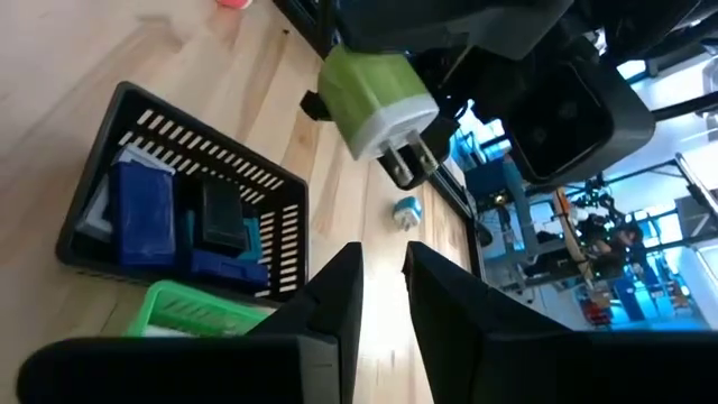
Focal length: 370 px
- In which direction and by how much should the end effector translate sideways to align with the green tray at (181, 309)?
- left by 4.3 in
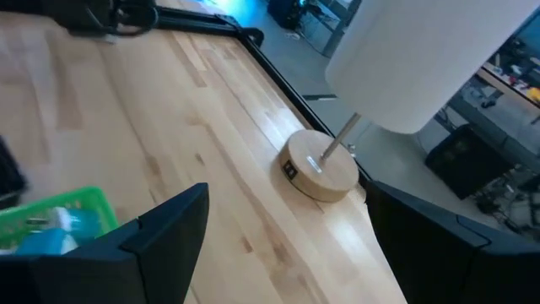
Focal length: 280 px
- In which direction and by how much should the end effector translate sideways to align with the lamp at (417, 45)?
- right by 5.5 in
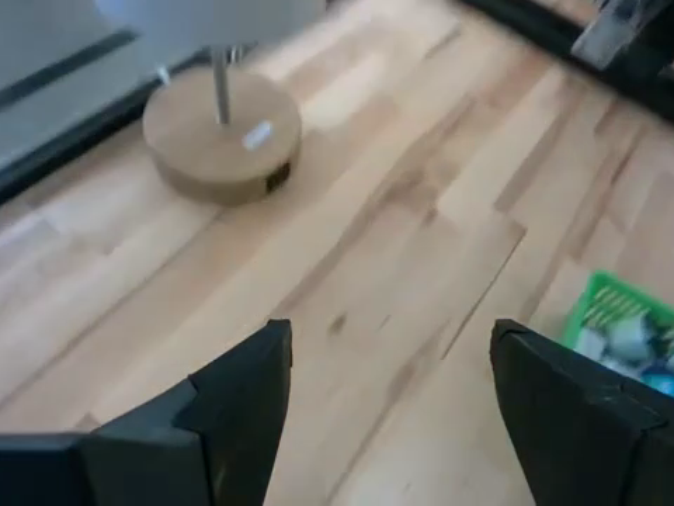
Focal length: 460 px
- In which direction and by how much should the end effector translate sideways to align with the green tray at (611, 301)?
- right by 8.0 in
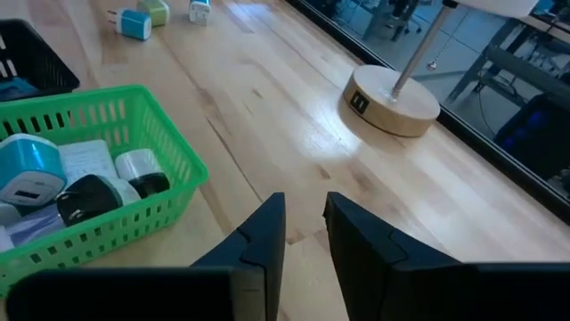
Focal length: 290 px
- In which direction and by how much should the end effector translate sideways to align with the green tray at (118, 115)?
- left by 5.7 in
